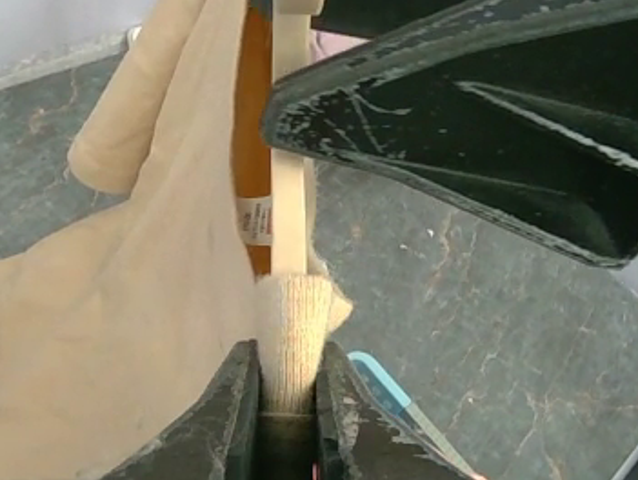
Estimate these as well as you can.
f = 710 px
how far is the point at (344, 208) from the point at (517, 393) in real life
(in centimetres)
The real-world distance between the point at (517, 393) and the point at (344, 208) is approximately 27.4 centimetres.
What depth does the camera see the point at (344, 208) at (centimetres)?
The distance between the lens and the point at (344, 208) is 81.0 centimetres.
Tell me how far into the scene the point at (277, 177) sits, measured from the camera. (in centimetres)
The point at (277, 177) sits 14.6 centimetres from the camera.
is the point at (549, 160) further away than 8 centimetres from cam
Yes.
